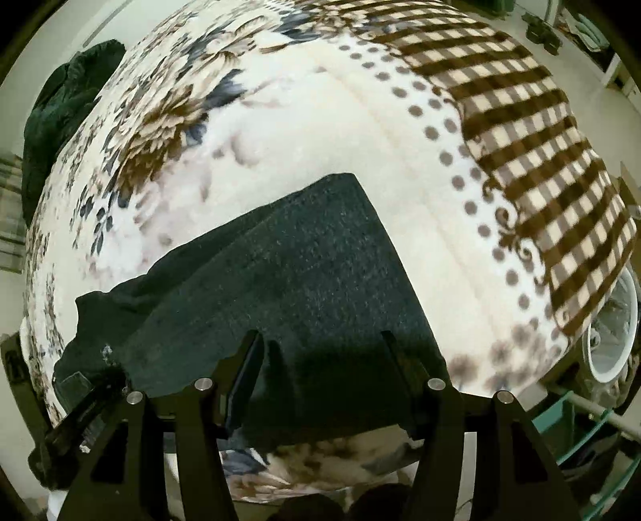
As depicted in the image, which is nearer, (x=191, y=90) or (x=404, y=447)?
(x=404, y=447)

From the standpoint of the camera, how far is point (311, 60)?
171mm

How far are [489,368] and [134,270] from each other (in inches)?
12.90

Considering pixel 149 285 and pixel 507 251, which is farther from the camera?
pixel 149 285

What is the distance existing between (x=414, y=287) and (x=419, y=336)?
33 millimetres

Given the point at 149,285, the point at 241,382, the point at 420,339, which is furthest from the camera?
the point at 149,285

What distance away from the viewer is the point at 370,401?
14.0cm

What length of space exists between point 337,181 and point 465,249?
0.325ft

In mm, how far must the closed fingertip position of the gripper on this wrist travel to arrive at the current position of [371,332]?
31

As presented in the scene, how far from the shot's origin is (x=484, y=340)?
0.459ft

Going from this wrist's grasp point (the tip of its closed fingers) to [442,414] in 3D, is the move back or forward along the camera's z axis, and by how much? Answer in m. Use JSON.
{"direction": "back", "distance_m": 0.071}

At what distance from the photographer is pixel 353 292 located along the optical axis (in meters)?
0.142

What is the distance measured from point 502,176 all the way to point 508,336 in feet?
0.404

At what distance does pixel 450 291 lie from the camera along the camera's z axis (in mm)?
148

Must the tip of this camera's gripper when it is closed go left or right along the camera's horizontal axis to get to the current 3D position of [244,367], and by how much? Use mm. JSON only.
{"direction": "left", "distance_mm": 31}

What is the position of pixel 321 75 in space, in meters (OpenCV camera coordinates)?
(0.001, -0.172, 0.167)

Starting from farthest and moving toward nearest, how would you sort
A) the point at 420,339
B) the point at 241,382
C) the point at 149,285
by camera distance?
the point at 149,285, the point at 420,339, the point at 241,382

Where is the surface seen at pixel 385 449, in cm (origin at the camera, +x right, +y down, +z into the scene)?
(5.0, 13.7, 14.7)

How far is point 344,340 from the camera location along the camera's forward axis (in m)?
0.143

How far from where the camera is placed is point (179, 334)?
174 mm

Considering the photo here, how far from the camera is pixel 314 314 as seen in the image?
0.147 meters

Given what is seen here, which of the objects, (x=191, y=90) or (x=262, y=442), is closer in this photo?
(x=262, y=442)

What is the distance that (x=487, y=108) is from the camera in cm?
13.7

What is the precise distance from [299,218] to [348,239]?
0.034 meters

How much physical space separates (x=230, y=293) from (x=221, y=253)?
0.095 feet

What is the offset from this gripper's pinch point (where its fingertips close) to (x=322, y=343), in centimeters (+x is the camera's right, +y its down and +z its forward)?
(0.0, 0.8, 1.6)

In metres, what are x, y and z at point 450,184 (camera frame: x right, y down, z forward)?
(0.094, -0.062, 0.151)
